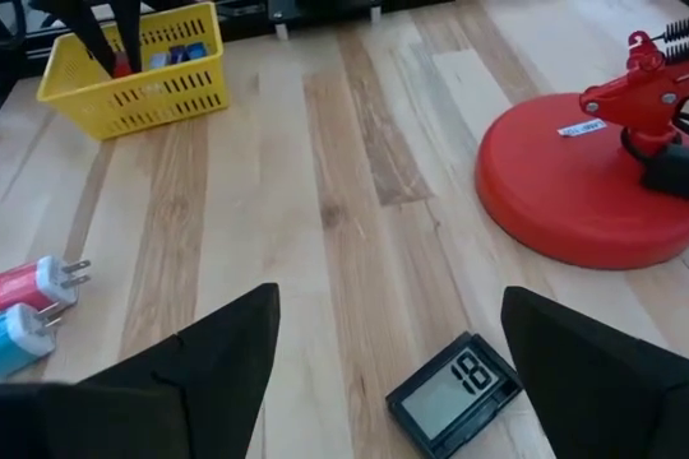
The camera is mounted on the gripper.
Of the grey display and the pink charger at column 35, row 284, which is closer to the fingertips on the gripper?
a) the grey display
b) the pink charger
a) the grey display
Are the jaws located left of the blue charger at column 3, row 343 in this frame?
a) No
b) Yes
a) No
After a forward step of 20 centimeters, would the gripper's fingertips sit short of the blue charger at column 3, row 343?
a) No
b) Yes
a) No
